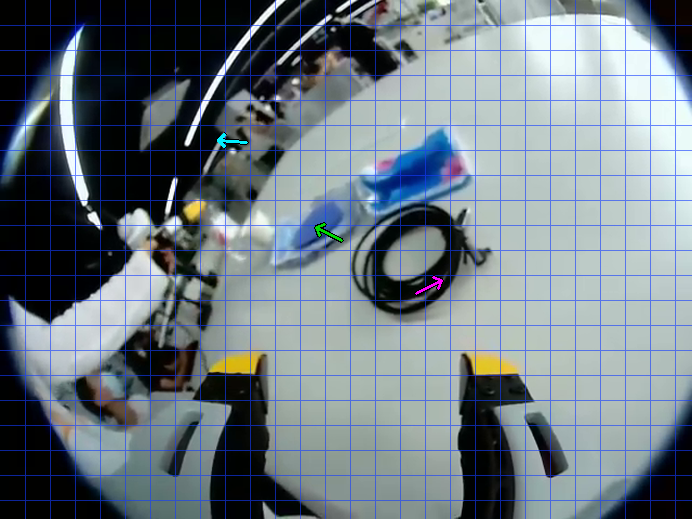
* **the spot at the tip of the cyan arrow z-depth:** 330.5 cm
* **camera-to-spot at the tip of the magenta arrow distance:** 16.8 cm
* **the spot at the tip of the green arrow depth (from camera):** 35.4 cm
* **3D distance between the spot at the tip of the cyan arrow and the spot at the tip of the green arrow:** 440.8 cm
